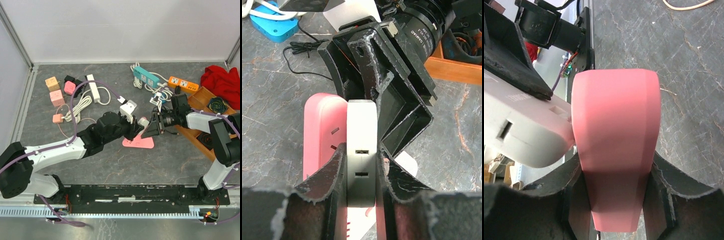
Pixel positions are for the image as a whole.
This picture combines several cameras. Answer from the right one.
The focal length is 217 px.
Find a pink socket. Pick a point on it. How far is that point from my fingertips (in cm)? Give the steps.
Where the fingertips would meet: pixel (617, 145), depth ≈ 15.0 cm
Pink socket: pixel (616, 115), depth ≈ 7.1 cm
Ahead = object depth - fingertip depth = 7.1 - 15.0 = -7.9 cm
Right of the fingertips ≈ 0.1 cm
Down from the fingertips ≈ -1.9 cm
Straight-line distance = √(ahead² + right² + down²) = √((-7.9)² + 0.1² + (-1.9)²) = 8.1 cm
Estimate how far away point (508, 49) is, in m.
0.141
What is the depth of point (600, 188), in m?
0.097
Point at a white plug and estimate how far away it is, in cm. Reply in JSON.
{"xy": [494, 120], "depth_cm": 8.9}
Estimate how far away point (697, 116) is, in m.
0.218
